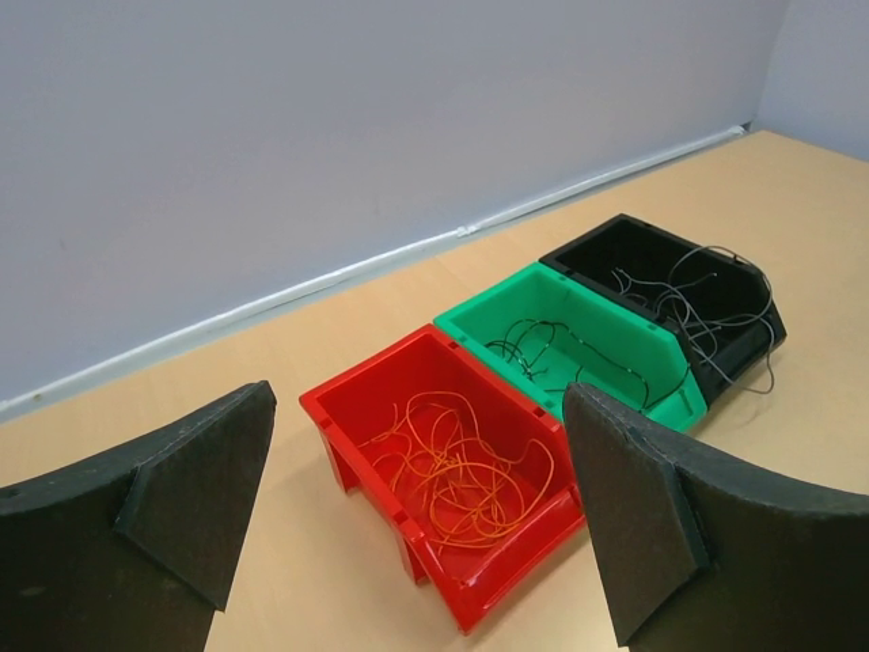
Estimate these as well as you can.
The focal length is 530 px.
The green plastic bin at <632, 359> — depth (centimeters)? About 42.4 cm
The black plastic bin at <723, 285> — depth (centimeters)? About 46.5 cm
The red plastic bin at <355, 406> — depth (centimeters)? About 40.7 cm
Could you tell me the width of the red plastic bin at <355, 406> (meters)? About 0.116 m
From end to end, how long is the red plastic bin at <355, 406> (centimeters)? About 18.2 cm
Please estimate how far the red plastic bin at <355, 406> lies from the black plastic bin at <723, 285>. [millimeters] About 335 mm
